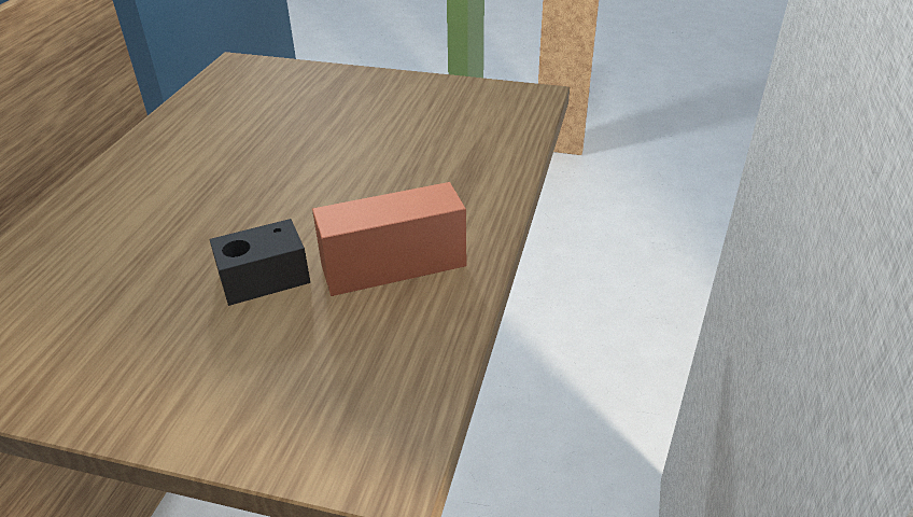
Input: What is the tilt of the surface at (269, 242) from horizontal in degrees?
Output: 0 deg
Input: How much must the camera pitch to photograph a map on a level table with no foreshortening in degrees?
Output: 51 deg
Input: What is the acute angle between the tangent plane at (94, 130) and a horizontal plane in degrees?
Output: 90 deg
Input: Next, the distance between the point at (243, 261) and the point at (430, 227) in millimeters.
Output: 181 millimeters
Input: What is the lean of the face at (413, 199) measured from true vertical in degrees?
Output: 90 deg
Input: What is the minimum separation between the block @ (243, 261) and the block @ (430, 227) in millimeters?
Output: 15 millimeters
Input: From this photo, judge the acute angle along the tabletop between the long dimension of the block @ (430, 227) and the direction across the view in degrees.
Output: 18 deg
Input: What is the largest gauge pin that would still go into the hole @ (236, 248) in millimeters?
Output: 27 millimeters
